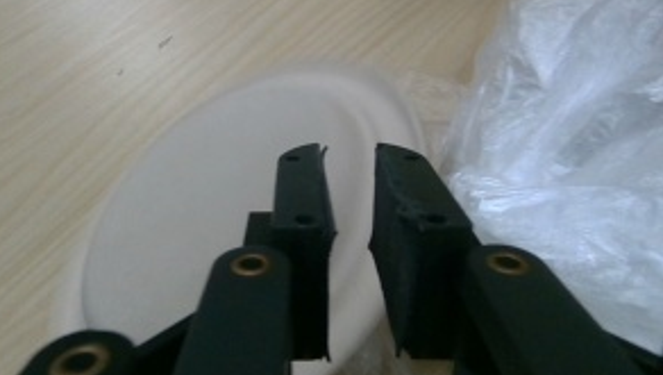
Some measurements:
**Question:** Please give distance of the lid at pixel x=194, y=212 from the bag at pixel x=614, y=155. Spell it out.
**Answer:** seventeen centimetres

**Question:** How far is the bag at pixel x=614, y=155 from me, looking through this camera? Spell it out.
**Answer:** sixteen centimetres

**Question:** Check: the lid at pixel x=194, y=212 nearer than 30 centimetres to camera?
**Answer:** yep

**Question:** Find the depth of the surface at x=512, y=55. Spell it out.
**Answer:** seventeen centimetres

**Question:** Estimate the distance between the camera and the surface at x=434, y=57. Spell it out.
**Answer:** twenty-six centimetres

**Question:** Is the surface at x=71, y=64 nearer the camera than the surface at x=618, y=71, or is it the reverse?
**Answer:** the surface at x=618, y=71

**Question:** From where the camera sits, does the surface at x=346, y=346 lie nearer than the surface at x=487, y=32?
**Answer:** yep

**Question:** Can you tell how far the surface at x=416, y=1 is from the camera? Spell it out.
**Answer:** twenty-eight centimetres

